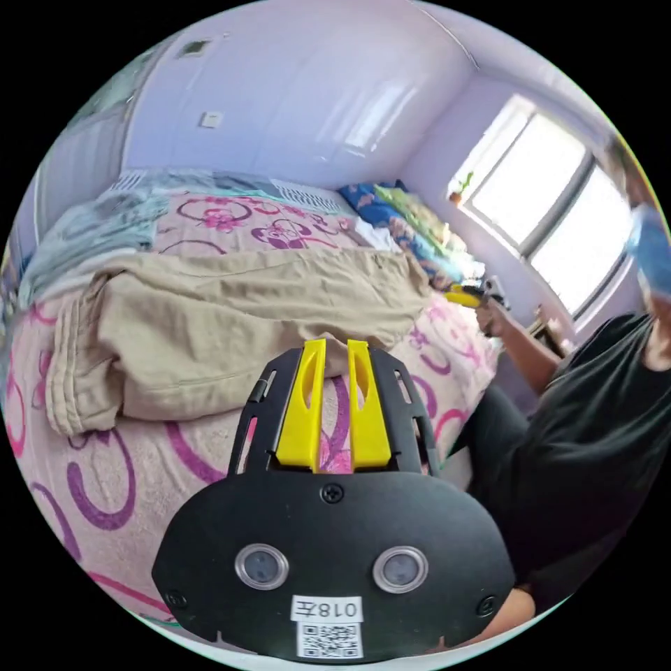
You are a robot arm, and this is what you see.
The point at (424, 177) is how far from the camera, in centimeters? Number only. 196.3
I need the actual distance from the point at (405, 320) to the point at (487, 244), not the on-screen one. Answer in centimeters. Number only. 197.5
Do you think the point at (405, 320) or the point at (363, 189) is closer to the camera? point at (405, 320)
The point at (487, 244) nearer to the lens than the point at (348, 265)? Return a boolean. false
